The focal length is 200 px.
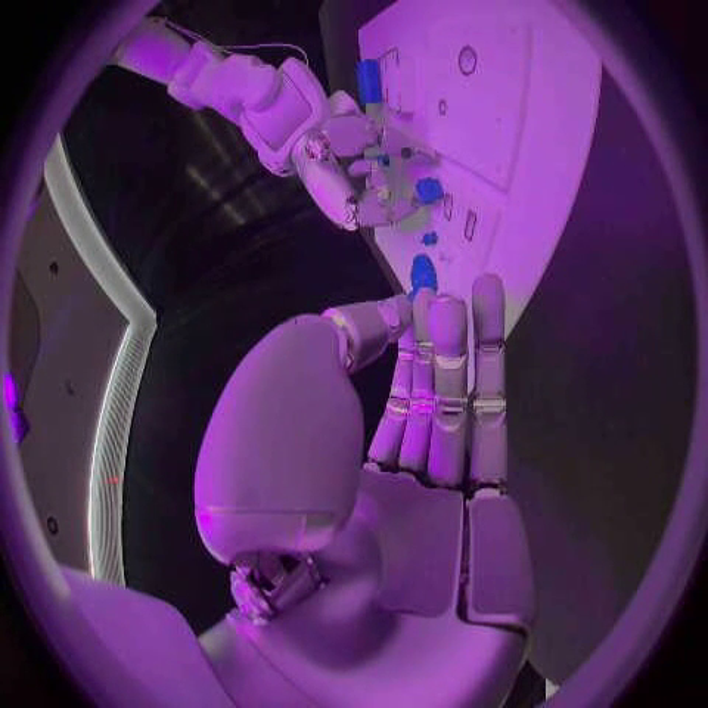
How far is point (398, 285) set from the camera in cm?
39.0

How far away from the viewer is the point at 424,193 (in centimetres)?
17.8

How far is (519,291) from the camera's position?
138mm

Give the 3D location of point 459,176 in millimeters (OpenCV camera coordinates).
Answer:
(102, -140, 154)

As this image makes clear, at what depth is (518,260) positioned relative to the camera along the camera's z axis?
12.8 cm

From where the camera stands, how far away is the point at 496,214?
0.132 metres

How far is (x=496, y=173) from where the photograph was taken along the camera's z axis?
0.364 feet

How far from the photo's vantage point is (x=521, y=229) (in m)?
0.114

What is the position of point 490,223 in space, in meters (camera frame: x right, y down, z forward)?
(0.120, -0.093, 0.141)

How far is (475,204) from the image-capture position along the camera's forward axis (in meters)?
0.148

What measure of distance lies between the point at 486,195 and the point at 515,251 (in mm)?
48

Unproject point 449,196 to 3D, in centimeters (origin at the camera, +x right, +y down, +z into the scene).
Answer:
(9.9, -13.4, 17.7)

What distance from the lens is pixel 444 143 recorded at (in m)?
0.148
